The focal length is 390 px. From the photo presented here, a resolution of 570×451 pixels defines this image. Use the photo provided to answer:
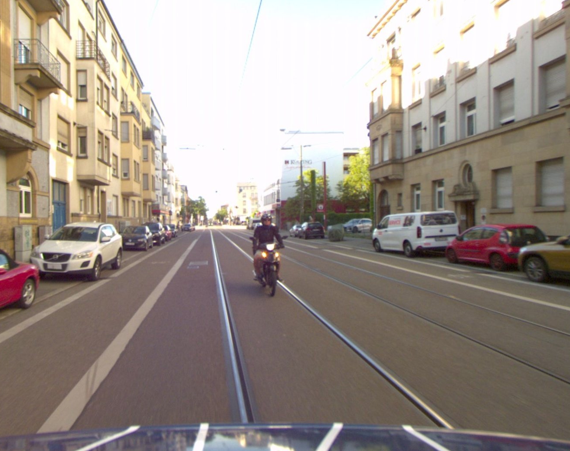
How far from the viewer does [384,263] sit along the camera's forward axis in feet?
54.5

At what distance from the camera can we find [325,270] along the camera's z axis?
13.7 m

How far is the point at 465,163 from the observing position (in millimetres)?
21709

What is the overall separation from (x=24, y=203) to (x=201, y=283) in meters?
9.72

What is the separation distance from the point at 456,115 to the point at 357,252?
8.48 meters

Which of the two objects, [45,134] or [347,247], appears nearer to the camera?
[45,134]

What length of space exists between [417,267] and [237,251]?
30.4ft

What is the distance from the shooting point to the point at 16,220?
1338cm

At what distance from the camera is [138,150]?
33.5 metres

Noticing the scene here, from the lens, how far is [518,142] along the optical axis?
18319 mm

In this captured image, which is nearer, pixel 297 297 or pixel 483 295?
pixel 297 297

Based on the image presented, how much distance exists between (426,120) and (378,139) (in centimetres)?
531

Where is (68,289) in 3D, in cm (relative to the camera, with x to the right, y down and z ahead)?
(-582, 171, 961)

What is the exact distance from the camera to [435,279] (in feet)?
41.5

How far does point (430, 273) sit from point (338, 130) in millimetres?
61528

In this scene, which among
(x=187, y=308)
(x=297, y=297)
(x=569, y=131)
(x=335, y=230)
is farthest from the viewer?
(x=335, y=230)

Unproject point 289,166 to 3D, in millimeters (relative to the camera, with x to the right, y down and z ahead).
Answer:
(-99, -10380, 71248)

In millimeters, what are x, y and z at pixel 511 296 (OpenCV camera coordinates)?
(4908, 1603, 10197)

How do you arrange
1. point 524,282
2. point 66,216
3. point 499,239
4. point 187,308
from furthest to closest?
point 66,216 > point 499,239 > point 524,282 > point 187,308

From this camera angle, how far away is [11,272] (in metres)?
6.41

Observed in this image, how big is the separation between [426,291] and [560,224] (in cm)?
909

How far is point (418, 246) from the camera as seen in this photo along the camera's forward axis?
1791cm

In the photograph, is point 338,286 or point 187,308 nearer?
point 187,308
